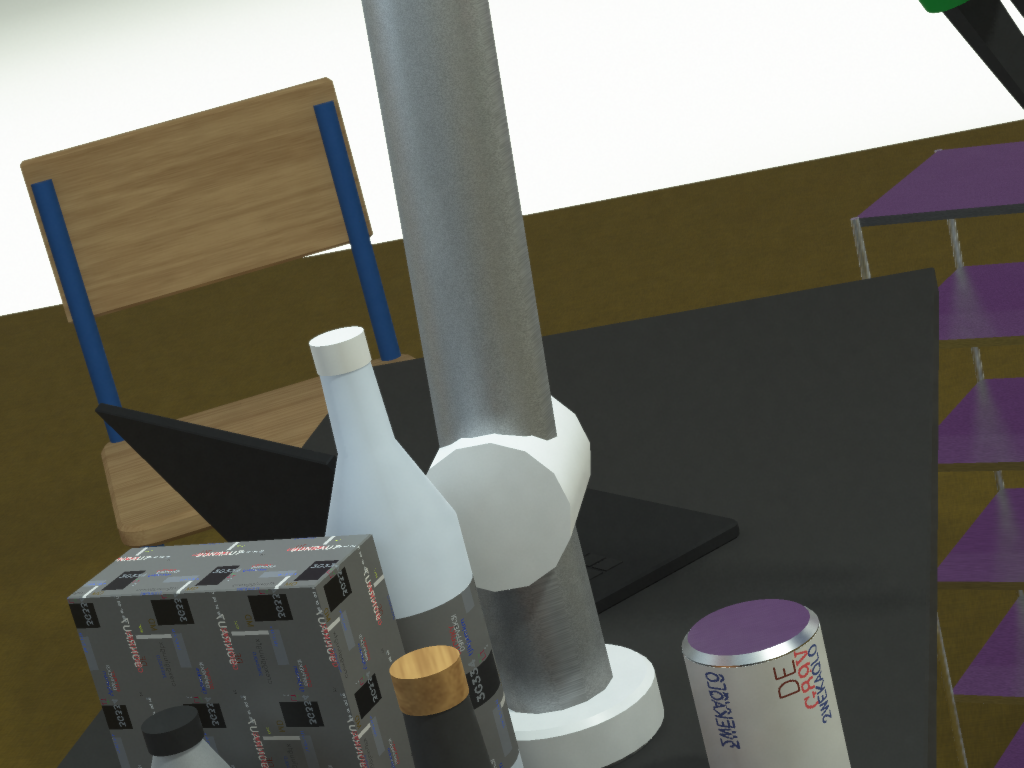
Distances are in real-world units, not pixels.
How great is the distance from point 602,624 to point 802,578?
13.9 cm

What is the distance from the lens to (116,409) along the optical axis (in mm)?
1585

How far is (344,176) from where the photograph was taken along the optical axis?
288.8cm

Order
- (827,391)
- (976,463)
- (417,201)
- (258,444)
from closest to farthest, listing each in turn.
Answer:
1. (417,201)
2. (258,444)
3. (827,391)
4. (976,463)

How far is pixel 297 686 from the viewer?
112.6 centimetres

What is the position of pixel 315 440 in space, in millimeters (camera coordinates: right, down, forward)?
(-184, 53, 2041)

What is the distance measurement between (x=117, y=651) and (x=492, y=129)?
34.8 centimetres

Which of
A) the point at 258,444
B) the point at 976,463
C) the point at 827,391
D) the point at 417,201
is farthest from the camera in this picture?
the point at 976,463

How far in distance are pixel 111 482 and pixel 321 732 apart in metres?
1.65

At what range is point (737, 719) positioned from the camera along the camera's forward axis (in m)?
1.13

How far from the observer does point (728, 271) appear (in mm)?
4749

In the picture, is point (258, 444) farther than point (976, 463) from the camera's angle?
No

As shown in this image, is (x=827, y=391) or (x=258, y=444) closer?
(x=258, y=444)

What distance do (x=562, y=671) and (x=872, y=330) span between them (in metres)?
0.77

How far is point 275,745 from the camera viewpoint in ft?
3.76

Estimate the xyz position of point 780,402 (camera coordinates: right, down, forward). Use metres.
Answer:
(0.225, 0.016, 1.827)

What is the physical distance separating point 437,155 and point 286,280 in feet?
14.94

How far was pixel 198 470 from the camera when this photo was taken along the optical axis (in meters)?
1.56

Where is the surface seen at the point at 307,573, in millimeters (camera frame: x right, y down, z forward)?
(-105, 97, 1116)

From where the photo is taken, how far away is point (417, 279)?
122.4cm

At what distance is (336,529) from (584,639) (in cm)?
18.9

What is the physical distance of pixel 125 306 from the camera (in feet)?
9.43

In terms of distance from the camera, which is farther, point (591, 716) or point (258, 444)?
point (258, 444)
